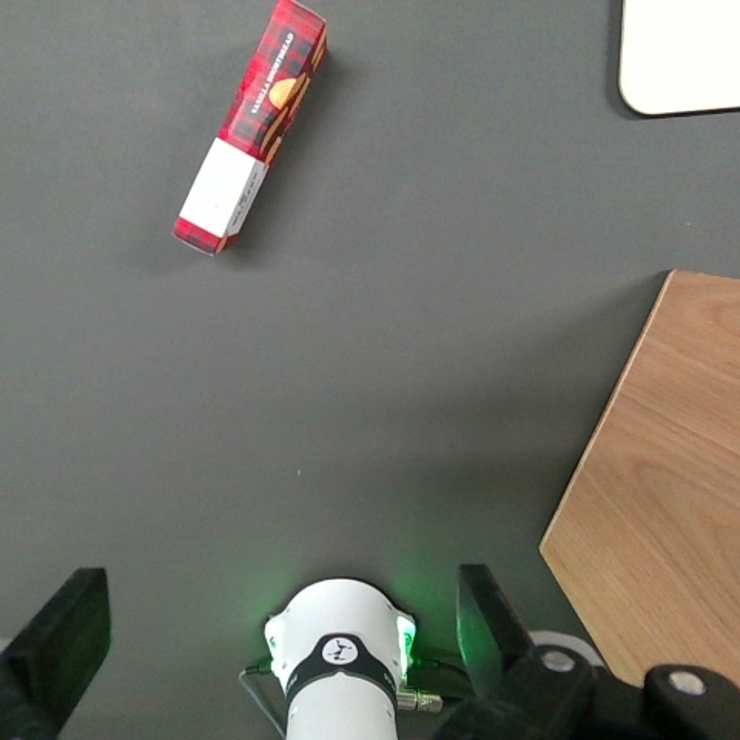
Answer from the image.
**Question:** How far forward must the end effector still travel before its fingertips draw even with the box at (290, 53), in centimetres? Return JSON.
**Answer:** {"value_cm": 36.0}

